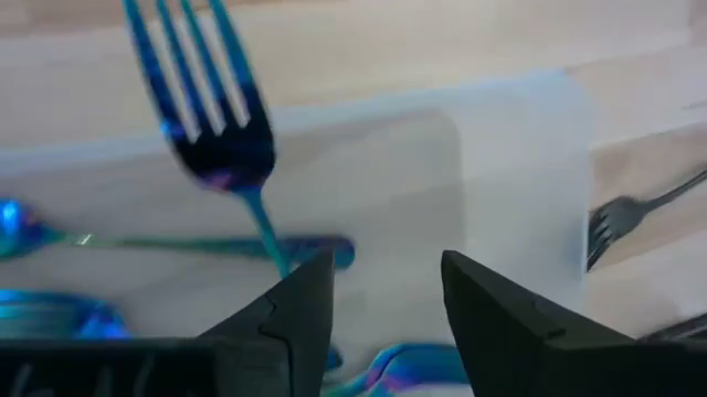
**Advance the TCP 2 in along its approach direction: would it remain short of the blue-teal utensil at [28, 233]?**
no

**To center the gripper on the blue-teal utensil at [28, 233], go left or right?**
left

